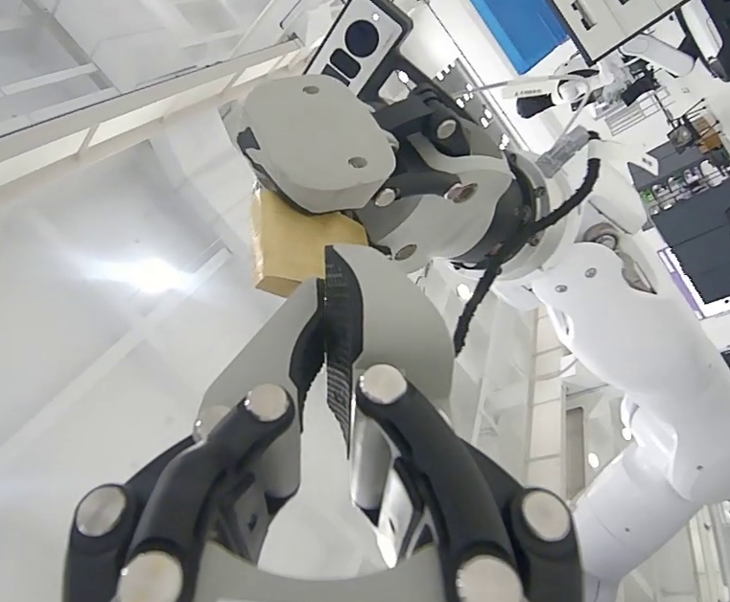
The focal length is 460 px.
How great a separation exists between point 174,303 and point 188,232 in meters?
0.788

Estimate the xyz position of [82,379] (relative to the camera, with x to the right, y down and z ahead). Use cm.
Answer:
(-169.7, 47.4, 260.3)

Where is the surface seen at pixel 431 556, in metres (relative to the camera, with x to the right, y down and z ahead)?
(0.010, 0.037, 0.071)

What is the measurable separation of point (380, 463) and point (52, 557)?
290.6 cm

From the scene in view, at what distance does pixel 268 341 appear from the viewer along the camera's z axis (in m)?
0.111

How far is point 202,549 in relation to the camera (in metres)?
0.066

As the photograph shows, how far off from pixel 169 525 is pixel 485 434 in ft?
17.948

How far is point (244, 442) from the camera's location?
82 mm

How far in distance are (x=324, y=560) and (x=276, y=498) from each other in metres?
3.698

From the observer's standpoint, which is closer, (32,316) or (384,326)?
(384,326)

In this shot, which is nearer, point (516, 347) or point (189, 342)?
point (189, 342)

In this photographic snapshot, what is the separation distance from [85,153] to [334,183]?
12.729ft

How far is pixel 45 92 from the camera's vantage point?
3321 millimetres

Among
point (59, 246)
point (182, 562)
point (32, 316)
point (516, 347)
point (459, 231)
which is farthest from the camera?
point (516, 347)

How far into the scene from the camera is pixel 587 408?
5705mm

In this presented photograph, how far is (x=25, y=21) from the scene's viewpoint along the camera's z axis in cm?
352.2

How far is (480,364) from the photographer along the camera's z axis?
5.607 m

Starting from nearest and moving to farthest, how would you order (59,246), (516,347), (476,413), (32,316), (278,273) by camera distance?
(278,273)
(32,316)
(59,246)
(476,413)
(516,347)

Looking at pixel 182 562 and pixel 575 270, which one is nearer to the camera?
pixel 182 562

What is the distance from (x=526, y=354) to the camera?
20.507 ft

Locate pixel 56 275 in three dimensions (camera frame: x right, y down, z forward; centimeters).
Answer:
(-205.8, -17.3, 282.9)

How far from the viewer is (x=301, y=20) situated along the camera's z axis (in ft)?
16.249

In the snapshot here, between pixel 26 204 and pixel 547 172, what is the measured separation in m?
3.595
